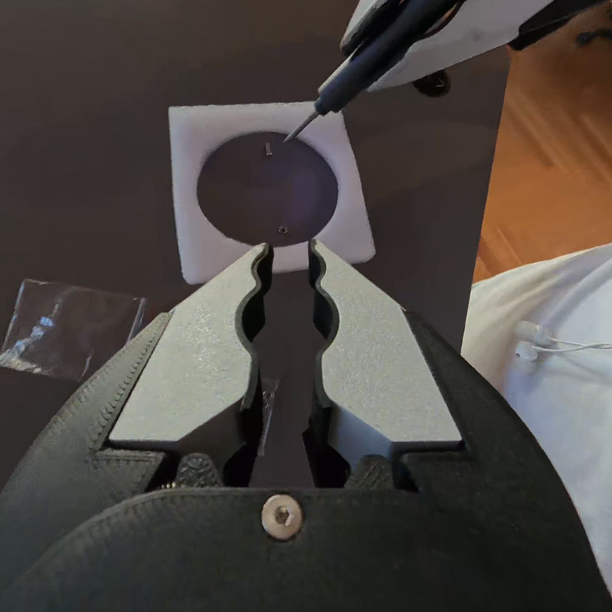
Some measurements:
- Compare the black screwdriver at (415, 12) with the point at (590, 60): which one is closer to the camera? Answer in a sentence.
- Out of the black screwdriver at (415, 12) and the point at (590, 60), closest to the camera is the black screwdriver at (415, 12).
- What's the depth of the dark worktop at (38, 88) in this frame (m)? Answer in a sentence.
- The camera is separated from the dark worktop at (38, 88) by 0.210 meters.
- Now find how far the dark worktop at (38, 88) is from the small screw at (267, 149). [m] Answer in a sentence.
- The small screw at (267, 149) and the dark worktop at (38, 88) sit about 0.157 meters from each other.
